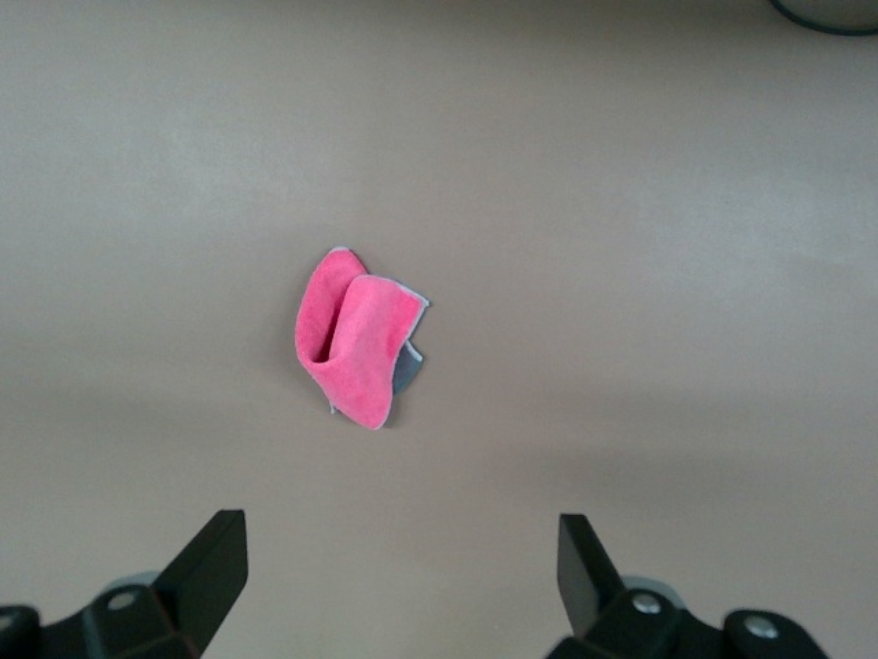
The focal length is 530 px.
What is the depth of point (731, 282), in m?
0.565
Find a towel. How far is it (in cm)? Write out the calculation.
Pixel: (358, 319)
Endpoints: (301, 305), (414, 375)
Apparent span = sqrt((414 - 301)^2 + (375 - 305)^2) = 133 px
True span: about 14.0 cm
Depth = focal length * true span / apparent span = 530 * 14.0 / 133 = 55.8 cm
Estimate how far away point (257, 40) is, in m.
0.531
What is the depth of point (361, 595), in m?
0.613
